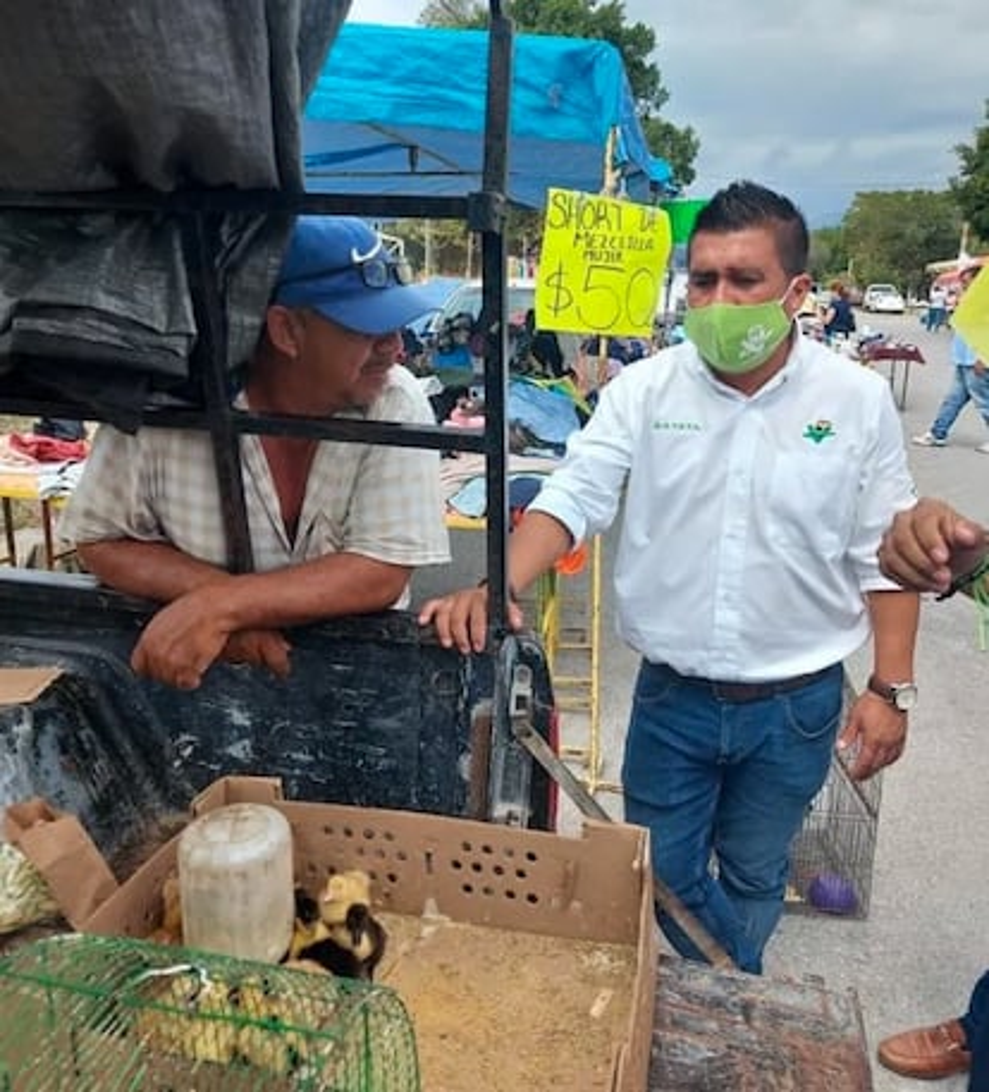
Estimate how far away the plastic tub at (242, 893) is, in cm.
124.1
